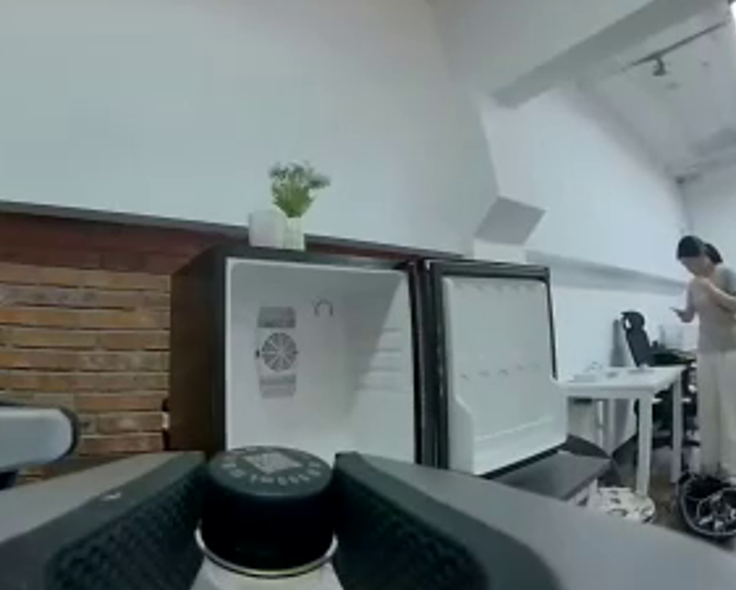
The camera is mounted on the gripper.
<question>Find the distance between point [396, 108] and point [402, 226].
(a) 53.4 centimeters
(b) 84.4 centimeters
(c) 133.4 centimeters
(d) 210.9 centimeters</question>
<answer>a</answer>
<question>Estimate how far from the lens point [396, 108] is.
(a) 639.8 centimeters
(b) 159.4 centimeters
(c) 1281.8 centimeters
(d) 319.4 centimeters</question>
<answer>b</answer>
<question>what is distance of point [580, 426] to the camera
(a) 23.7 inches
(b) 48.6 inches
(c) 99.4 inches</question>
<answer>c</answer>
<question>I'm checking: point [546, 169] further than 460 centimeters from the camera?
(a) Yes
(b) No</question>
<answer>b</answer>
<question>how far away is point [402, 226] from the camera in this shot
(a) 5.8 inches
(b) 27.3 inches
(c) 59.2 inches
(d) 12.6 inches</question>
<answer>c</answer>
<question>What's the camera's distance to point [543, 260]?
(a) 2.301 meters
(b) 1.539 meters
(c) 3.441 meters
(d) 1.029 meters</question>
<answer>a</answer>
